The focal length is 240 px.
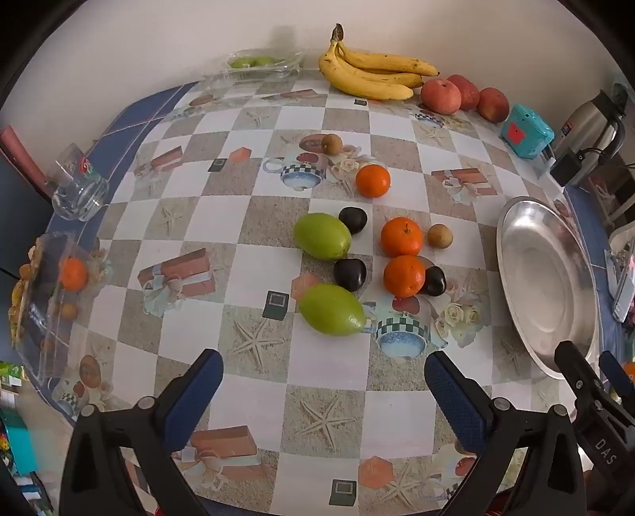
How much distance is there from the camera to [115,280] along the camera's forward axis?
8.50 inches

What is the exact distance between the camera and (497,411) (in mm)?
56

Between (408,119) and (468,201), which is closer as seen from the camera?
(468,201)

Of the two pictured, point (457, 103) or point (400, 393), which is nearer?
point (400, 393)

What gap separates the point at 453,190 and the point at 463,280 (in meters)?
0.118

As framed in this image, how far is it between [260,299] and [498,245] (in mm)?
240

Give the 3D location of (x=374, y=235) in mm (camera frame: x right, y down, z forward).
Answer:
(52, -44, 234)

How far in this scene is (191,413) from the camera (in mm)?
71

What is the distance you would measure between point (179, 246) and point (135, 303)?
0.081 meters

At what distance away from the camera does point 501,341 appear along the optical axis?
0.646 feet

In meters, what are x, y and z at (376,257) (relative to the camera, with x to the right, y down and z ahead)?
(0.052, -0.021, 0.227)

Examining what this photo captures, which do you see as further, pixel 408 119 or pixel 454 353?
pixel 408 119

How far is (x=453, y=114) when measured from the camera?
1.057ft

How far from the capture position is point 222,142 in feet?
0.925

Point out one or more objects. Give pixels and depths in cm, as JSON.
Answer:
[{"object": "bananas", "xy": [368, 74], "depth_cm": 30.9}, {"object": "checkered tablecloth", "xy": [245, 186], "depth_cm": 25.5}]

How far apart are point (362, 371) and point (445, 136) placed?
35.1 cm

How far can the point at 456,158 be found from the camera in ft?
0.908

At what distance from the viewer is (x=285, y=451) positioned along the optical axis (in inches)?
6.50
